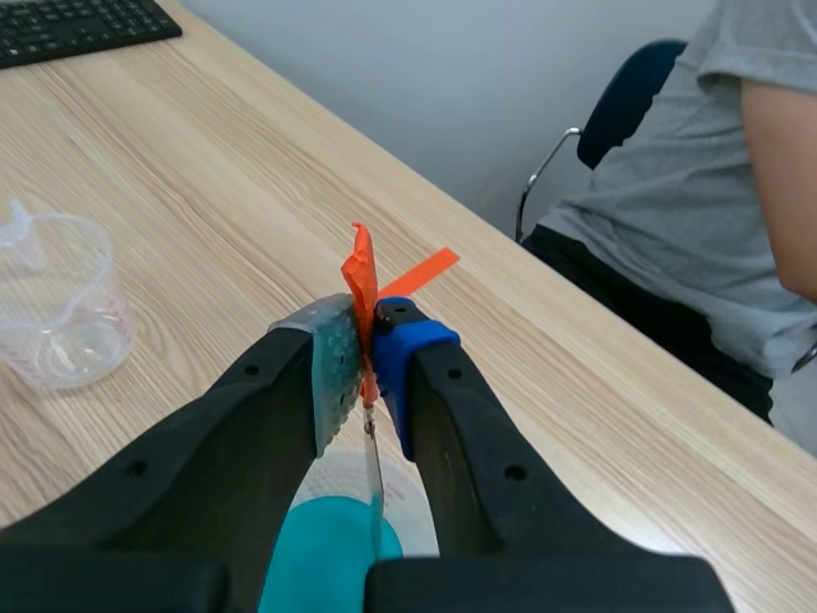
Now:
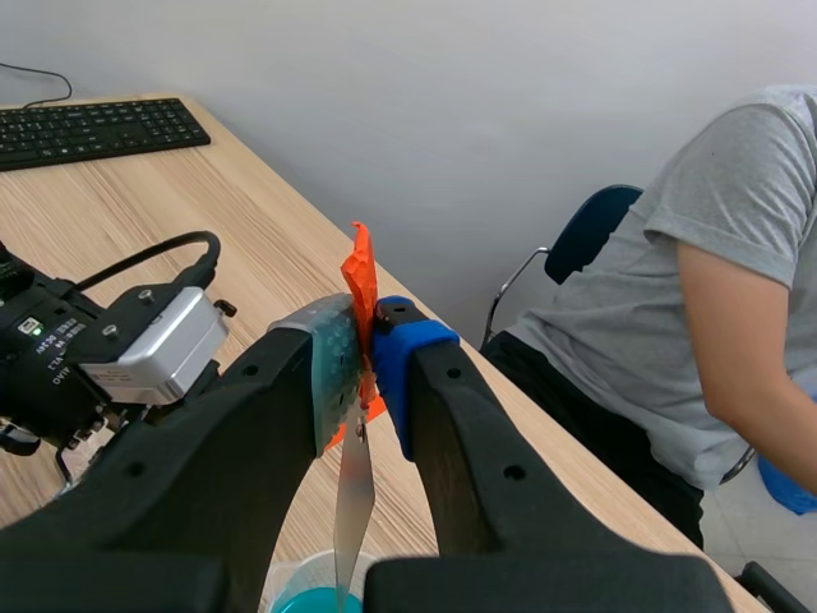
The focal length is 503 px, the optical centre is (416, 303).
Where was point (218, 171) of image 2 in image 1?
[194, 64]
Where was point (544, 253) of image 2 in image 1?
[576, 135]
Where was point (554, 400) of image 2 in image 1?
[597, 293]
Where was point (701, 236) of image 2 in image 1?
[775, 67]
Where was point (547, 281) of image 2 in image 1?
[580, 167]
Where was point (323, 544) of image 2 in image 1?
[335, 452]
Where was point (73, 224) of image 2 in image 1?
[30, 130]
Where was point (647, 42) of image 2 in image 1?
out of view
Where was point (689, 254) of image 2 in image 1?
[759, 95]
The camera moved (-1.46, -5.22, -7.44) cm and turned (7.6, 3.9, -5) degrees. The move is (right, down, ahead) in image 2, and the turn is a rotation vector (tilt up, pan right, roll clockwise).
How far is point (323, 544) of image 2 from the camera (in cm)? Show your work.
Match in image 1: (335, 452)
Lens distortion: small
Without the rotation = (335, 452) rotated by (-7.6, -3.9, 5) degrees = (278, 521)
Disparity in x = 278 - 323 = -45 px
Pixels from centre = 278 - 416 = -138 px
Depth = (focal length * move right - pixels from centre * move ahead) / disparity = (503 * (-1.46) - (-138) * (-7.44)) / (-45) = (-734.38 - 1026.72) / (-45) = -1761.1 / (-45) = 39.1 cm
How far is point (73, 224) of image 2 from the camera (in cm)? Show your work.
Match in image 1: (30, 130)
Lens distortion: small
Without the rotation = (30, 130) rotated by (-7.6, -3.9, 5) degrees = (5, 160)
Disparity in x = 5 - 73 = -68 px
Pixels from centre = 5 - 416 = -411 px
Depth = (focal length * move right - pixels from centre * move ahead) / disparity = (503 * (-1.46) - (-411) * (-7.44)) / (-68) = (-734.38 - 3057.84) / (-68) = -3792.22 / (-68) = 55.8 cm
